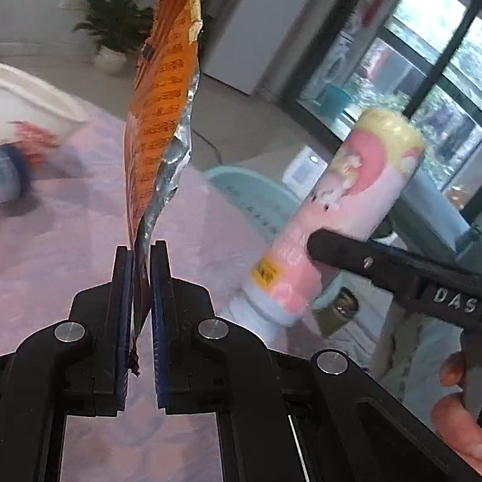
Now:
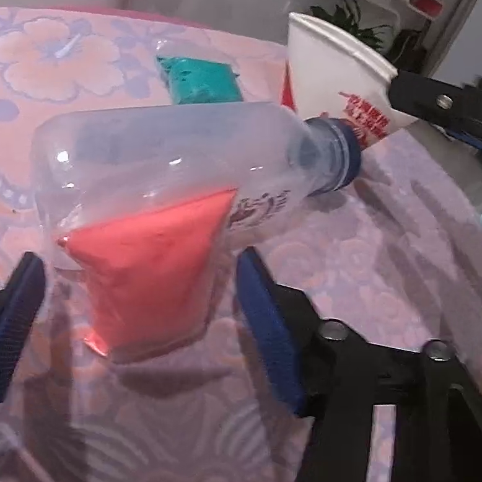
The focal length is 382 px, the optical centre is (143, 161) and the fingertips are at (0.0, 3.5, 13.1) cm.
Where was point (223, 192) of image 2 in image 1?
out of view
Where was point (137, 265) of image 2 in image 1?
out of view
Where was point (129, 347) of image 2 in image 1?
out of view
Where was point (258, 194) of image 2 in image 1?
out of view
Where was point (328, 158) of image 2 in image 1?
out of view
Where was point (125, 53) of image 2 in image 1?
out of view
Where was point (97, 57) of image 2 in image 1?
out of view
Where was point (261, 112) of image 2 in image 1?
out of view
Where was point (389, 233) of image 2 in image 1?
[86, 219]
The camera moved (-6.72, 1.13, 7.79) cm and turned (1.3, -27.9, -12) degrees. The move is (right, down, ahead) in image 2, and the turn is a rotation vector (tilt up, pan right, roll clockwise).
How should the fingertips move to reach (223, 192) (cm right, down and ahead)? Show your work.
In image 1: out of view, so can't triangulate
Depth by eye ≈ 11.3 cm
Right of the camera = (x - centre x) · depth / focal length = (223 - 143) · 11.3 / 382 = 2.4 cm
Down from the camera = (y - centre y) · depth / focal length = (192 - 161) · 11.3 / 382 = 0.9 cm
Offset = (right, down, depth) - fingertips = (2.4, 0.9, 11.3) - (0.0, 3.5, 13.1) = (2.4, -2.6, -1.8) cm
Between the fingers? no
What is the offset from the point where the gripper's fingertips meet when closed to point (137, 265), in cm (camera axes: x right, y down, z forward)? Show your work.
In image 1: out of view, so can't triangulate
Depth by eye ≈ 9.9 cm
Right of the camera = (x - centre x) · depth / focal length = (137 - 143) · 9.9 / 382 = -0.2 cm
Down from the camera = (y - centre y) · depth / focal length = (265 - 161) · 9.9 / 382 = 2.7 cm
Offset = (right, down, depth) - fingertips = (-0.2, 2.7, 9.9) - (0.0, 3.5, 13.1) = (-0.2, -0.8, -3.2) cm
Between the fingers? maybe
